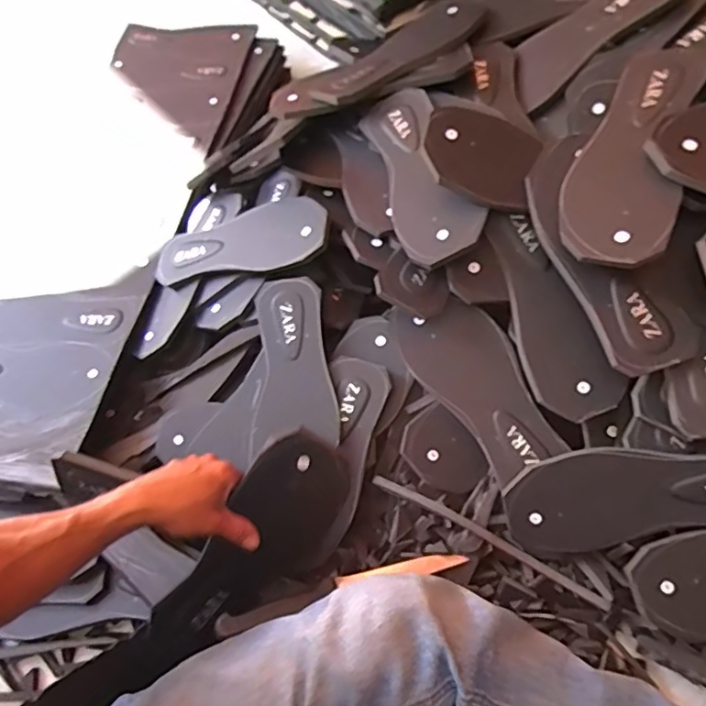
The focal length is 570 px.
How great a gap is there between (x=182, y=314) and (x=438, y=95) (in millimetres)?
408

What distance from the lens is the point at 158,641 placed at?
533mm

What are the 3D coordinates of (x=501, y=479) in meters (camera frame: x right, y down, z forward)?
(0.154, 0.132, 0.600)

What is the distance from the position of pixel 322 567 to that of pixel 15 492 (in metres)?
0.357

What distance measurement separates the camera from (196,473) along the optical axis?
50.4 centimetres

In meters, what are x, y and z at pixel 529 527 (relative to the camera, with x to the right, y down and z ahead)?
(0.179, 0.178, 0.581)

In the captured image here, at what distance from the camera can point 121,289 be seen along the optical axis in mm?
746

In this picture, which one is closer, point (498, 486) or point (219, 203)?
point (498, 486)

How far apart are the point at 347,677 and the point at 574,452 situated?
0.309 metres

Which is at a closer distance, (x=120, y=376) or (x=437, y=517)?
(x=437, y=517)

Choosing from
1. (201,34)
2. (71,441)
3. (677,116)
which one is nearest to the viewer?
(677,116)

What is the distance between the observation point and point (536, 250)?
598mm

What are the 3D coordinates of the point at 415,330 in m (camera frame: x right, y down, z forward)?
(0.069, -0.025, 0.642)

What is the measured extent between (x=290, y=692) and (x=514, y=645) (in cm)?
18.2

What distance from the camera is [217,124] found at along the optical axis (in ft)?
2.976

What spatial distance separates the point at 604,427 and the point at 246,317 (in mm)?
416

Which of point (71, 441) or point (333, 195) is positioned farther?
point (333, 195)

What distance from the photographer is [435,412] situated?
626 millimetres

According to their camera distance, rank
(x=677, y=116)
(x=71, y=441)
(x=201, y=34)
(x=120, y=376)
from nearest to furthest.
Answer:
(x=677, y=116), (x=71, y=441), (x=120, y=376), (x=201, y=34)

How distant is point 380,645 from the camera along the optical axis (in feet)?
1.316

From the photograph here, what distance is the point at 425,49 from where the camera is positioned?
0.713 meters

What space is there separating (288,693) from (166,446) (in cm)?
34.8

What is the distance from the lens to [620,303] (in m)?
0.546
